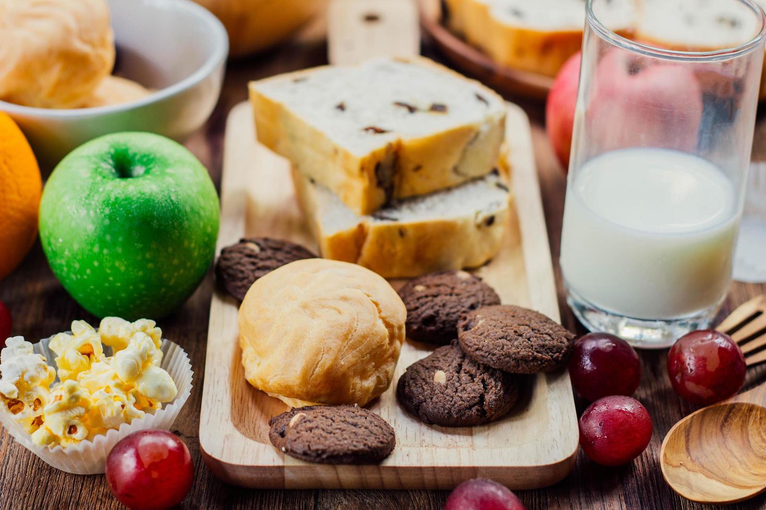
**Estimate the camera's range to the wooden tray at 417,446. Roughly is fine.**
0.51 m

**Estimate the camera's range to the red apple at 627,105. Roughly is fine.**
0.55 m

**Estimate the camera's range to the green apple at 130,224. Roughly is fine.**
0.55 m

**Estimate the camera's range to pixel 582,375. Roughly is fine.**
0.54 m

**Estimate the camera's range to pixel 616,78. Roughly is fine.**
0.55 m

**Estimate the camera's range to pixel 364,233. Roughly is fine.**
0.60 m

